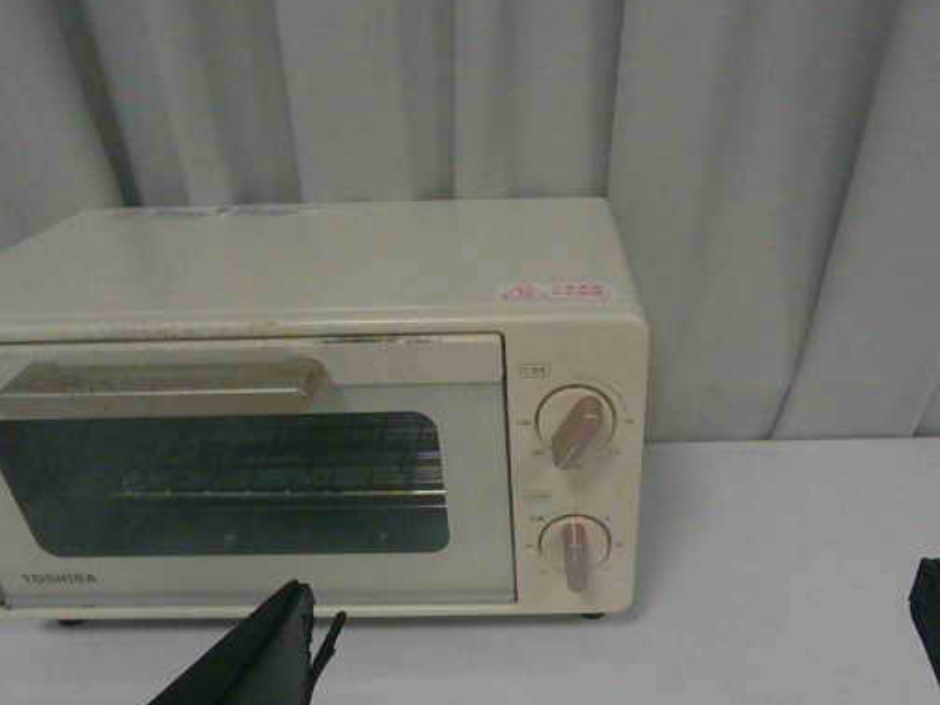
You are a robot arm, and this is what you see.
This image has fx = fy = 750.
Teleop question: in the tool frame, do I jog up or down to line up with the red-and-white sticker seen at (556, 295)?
Down.
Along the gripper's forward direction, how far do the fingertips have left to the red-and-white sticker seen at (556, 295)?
9.6 inches.
